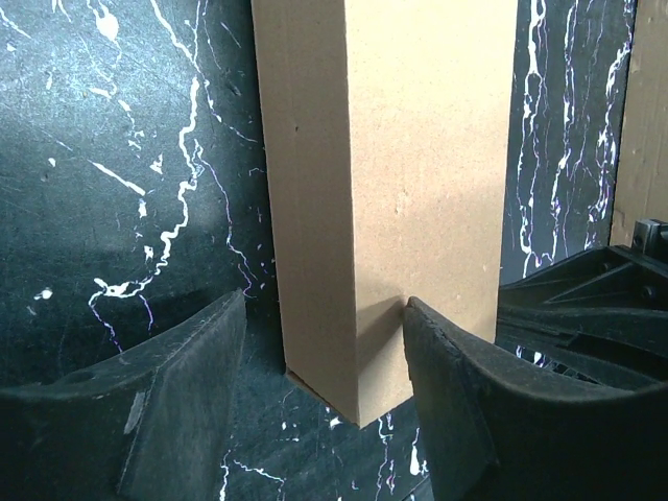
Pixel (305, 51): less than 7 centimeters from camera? No.
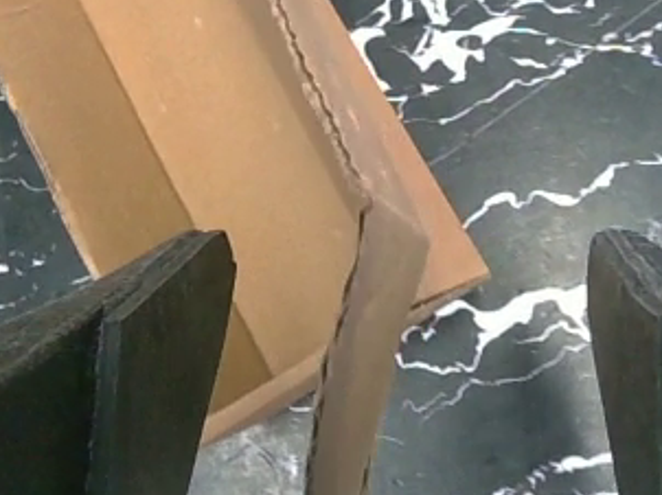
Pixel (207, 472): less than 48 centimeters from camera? Yes.
